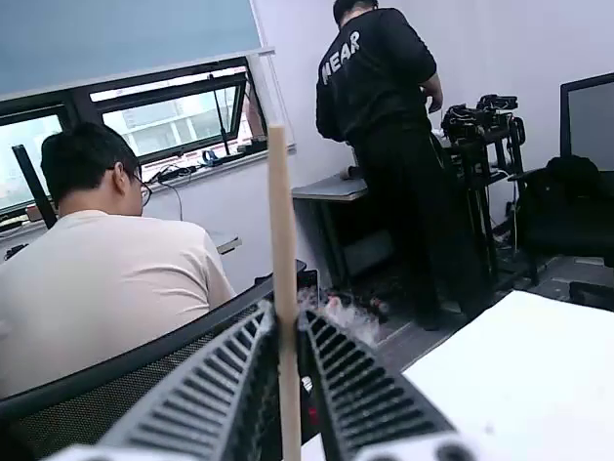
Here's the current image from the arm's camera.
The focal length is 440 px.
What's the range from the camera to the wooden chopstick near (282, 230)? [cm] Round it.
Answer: 13 cm.
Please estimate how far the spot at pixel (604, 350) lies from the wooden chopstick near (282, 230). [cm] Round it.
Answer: 58 cm.
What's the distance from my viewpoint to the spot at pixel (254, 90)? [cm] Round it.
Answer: 204 cm.
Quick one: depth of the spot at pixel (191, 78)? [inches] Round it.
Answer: 75 in.
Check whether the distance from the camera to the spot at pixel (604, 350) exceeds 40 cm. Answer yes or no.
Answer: Yes.
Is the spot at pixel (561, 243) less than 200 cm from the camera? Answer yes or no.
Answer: Yes.
